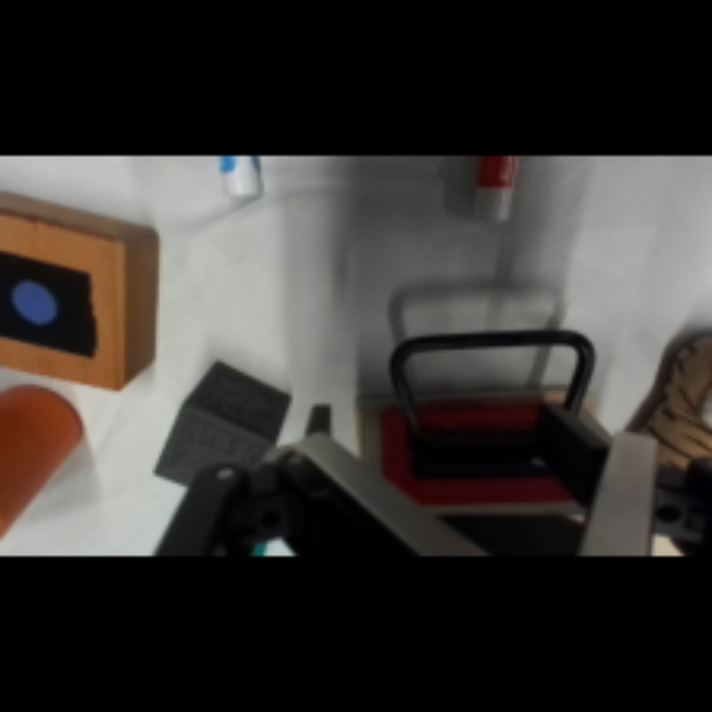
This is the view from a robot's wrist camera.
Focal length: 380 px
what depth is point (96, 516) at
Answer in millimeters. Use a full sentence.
The distance from the camera to point (96, 516) is 316 mm.
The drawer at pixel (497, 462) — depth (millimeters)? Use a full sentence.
Relative to the camera, the drawer at pixel (497, 462) sits at a depth of 203 mm.
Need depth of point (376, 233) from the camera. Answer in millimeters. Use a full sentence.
The depth at point (376, 233) is 222 mm.
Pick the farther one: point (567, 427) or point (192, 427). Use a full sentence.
From the camera's viewpoint, the farther of point (567, 427) and point (192, 427) is point (192, 427).
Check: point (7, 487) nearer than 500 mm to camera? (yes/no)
Yes
